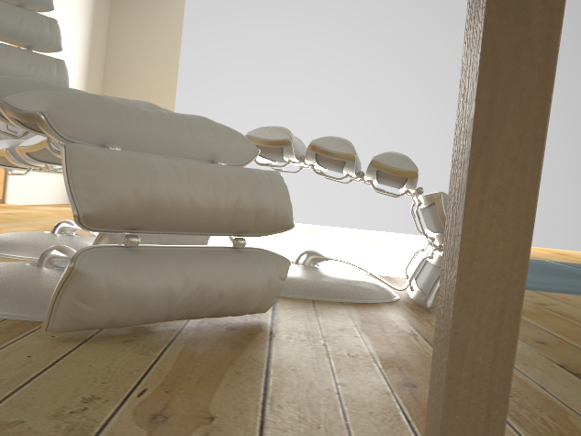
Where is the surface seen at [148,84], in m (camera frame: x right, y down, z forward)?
(-1.41, -1.32, 7.97)

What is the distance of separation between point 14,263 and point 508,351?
141 cm

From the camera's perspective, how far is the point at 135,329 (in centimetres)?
139

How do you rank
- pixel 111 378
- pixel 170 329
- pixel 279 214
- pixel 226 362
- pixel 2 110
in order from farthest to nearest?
pixel 279 214 → pixel 170 329 → pixel 2 110 → pixel 226 362 → pixel 111 378

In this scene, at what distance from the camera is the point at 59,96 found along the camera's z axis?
1295 millimetres

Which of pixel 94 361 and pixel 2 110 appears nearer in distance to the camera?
pixel 94 361

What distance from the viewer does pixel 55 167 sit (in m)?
2.43

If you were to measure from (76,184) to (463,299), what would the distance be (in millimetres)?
925

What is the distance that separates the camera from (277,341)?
1.42 meters

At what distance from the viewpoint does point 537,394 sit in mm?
1213

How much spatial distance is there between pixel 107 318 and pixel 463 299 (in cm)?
96

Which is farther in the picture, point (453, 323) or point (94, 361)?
point (94, 361)

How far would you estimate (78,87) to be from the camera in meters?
7.11

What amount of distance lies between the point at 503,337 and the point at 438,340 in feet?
0.12

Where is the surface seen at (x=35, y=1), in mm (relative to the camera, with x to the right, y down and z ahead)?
(-917, -778, 2867)

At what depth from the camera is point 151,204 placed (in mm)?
1284

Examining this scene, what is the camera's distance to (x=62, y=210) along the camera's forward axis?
18.7 feet

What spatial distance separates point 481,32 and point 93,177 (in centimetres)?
93

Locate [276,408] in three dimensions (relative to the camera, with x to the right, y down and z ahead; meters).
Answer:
(-0.02, 0.23, 0.98)

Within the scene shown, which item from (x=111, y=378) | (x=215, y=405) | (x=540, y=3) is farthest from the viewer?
(x=111, y=378)

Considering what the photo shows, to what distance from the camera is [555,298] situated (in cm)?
276

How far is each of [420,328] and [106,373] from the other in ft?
2.85

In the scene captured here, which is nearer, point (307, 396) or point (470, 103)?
point (470, 103)
